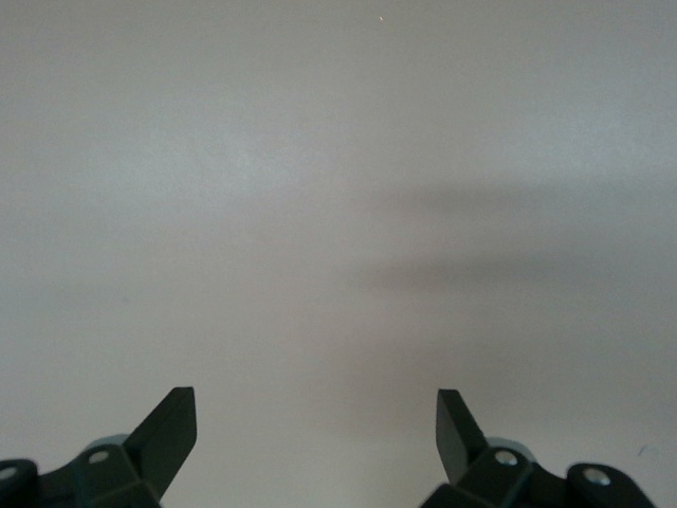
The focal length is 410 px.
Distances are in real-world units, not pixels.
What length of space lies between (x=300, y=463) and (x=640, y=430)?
0.47m

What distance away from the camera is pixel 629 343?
528mm

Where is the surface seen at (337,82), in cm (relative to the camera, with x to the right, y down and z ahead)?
(-0.4, -21.0, 48.4)

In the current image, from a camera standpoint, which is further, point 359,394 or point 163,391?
point 163,391

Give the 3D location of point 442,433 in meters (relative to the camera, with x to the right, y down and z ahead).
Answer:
(0.032, 0.056, 0.131)

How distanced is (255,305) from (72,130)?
12.50 inches

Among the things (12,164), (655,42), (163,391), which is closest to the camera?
(655,42)

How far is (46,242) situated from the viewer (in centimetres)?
54.3

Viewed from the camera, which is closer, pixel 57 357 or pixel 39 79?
pixel 39 79

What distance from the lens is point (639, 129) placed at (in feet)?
1.56

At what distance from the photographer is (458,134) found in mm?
488

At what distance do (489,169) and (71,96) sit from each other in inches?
20.50

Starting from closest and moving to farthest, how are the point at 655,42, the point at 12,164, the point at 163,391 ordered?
the point at 655,42
the point at 12,164
the point at 163,391

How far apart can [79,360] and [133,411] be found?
0.352ft

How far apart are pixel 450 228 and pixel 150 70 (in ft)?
1.35

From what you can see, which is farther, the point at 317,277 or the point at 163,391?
the point at 163,391

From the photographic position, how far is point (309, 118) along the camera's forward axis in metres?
0.49

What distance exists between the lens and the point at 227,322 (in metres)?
0.55

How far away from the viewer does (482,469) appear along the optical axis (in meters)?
0.09

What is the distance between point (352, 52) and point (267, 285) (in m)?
0.30

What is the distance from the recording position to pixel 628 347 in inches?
20.85

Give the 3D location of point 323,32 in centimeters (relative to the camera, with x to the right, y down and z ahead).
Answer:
(-2.1, -26.5, 47.5)

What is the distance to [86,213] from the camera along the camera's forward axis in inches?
20.90
